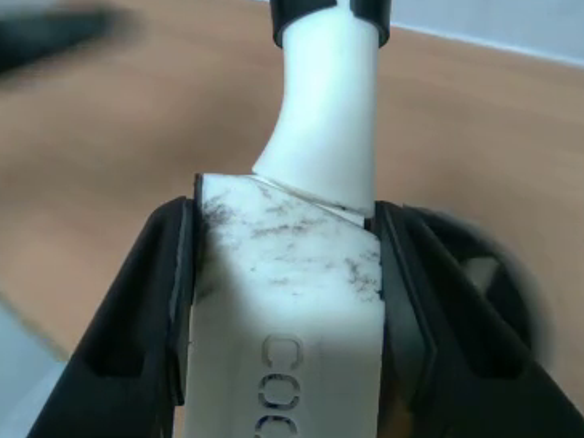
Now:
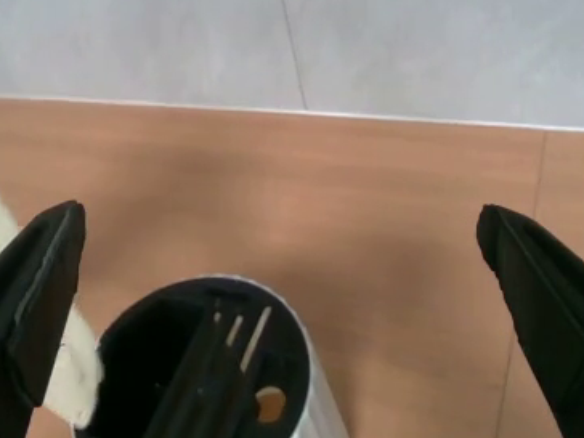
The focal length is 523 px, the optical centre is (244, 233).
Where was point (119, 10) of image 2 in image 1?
out of view
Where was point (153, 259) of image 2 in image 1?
hidden
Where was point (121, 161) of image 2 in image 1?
[257, 63]
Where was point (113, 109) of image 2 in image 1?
[254, 6]
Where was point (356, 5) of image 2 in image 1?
out of view
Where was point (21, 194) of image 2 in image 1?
[147, 82]
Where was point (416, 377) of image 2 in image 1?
out of view
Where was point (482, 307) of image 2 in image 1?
out of view
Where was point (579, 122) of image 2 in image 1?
out of view
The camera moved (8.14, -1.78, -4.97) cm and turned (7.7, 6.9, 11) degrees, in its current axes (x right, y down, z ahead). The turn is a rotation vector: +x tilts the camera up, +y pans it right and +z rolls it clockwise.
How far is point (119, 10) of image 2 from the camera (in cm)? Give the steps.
Match in image 1: out of view, so can't triangulate
Depth by eye: about 71.1 cm
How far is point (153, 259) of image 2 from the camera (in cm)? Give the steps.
Match in image 1: hidden, so can't triangulate
Depth by eye: about 62.5 cm
